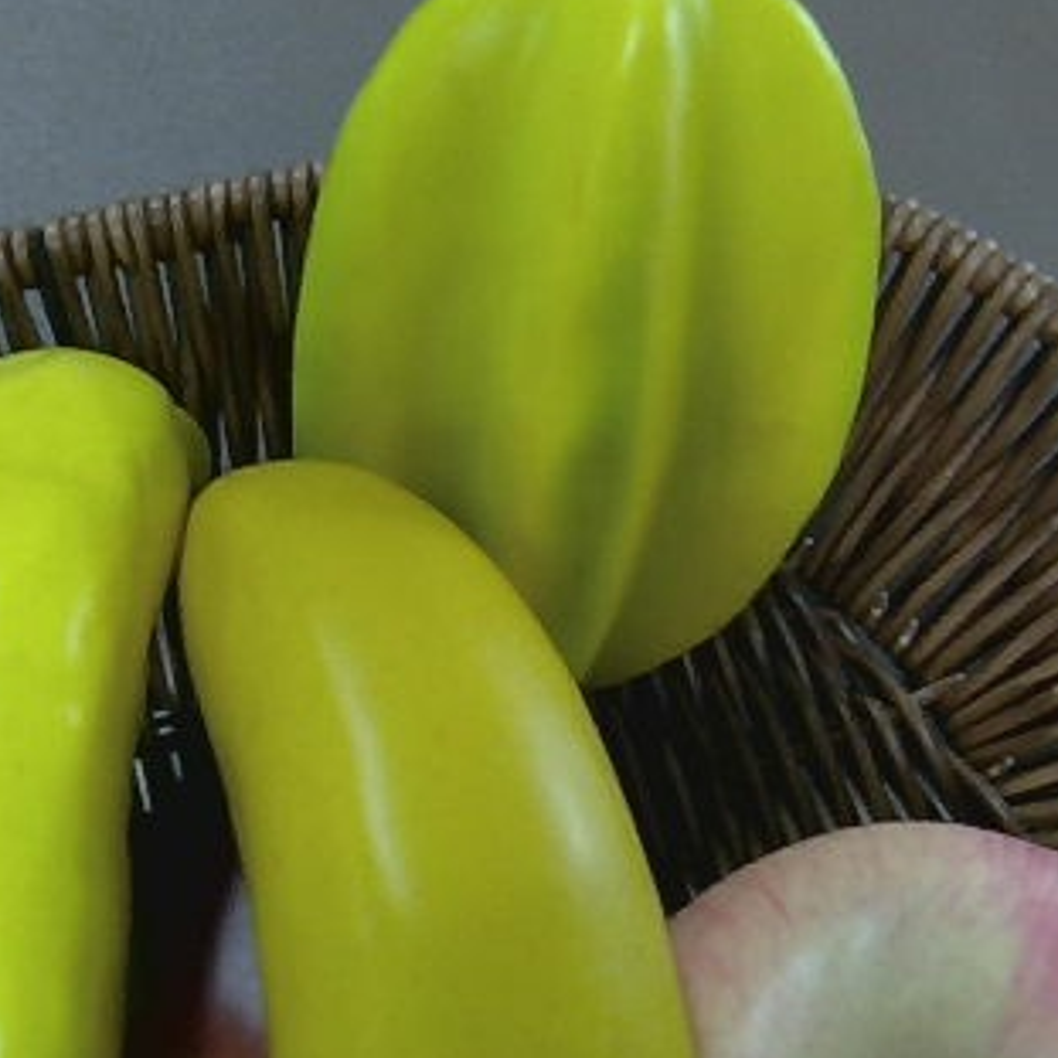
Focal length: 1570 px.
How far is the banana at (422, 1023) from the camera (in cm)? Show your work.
True size ≈ 4.0 cm
Edge pixels: (272, 1044), (677, 989)
Apparent size = sqrt((677 - 272)^2 + (1044 - 989)^2) = 409 px
Depth = focal length * true size / apparent size = 1570 * 4.0 / 409 = 15.4 cm
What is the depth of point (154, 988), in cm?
18.0
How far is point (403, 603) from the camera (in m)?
0.16
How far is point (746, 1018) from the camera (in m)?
0.16
